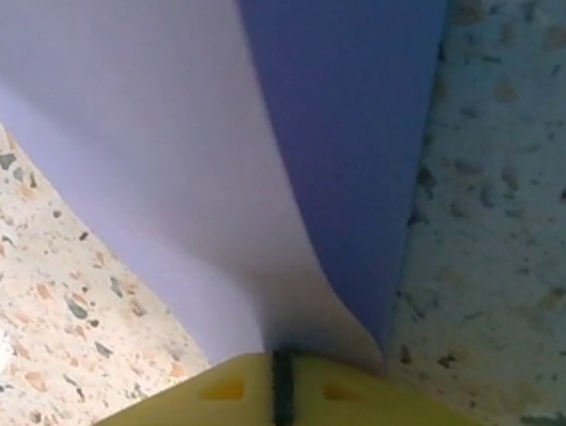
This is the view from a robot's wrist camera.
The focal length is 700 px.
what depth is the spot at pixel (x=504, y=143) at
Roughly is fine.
3 in

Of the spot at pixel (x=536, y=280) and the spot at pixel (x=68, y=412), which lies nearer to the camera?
The spot at pixel (x=536, y=280)

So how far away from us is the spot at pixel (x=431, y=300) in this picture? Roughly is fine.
3 in

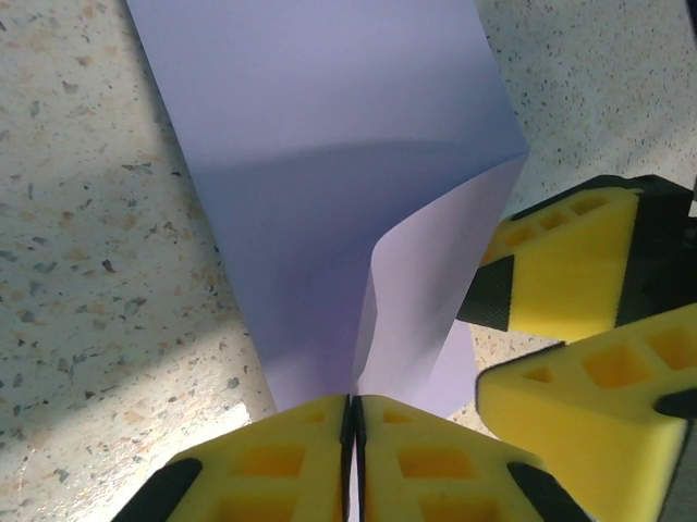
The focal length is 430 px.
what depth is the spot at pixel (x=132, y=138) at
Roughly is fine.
4 in

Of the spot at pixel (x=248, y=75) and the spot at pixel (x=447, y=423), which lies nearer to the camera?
The spot at pixel (x=447, y=423)

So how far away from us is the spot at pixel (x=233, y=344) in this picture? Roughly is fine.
5 in

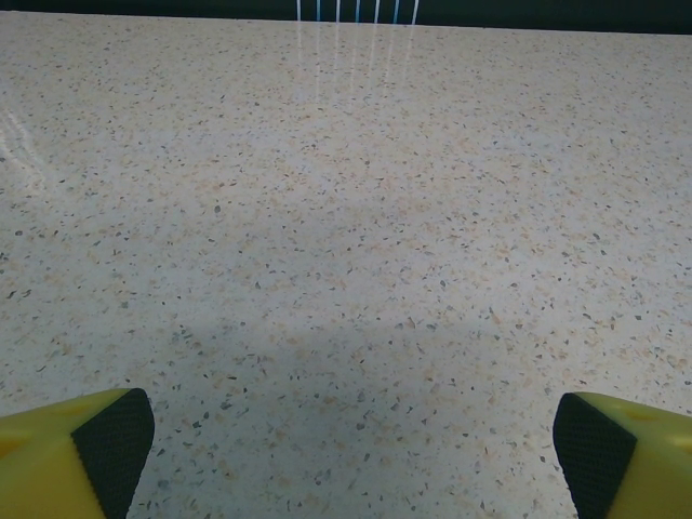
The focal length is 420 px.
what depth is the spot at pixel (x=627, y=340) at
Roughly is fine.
8 in

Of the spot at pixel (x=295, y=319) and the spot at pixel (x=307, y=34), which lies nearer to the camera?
The spot at pixel (x=295, y=319)

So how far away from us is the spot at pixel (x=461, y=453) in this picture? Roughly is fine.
6 in

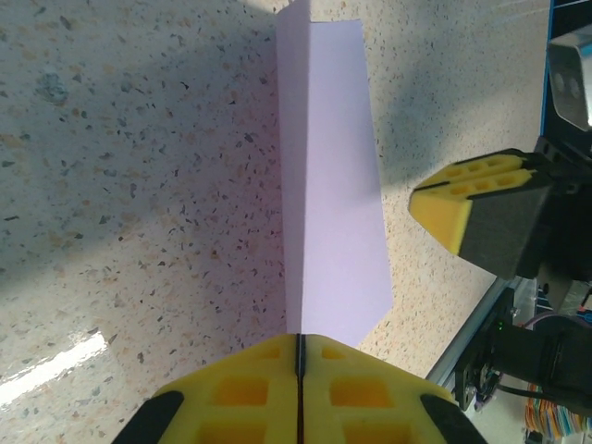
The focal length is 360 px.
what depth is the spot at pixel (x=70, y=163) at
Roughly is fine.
4 in

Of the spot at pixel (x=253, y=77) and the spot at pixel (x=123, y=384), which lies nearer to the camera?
The spot at pixel (x=123, y=384)

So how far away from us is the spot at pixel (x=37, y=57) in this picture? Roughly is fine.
4 in

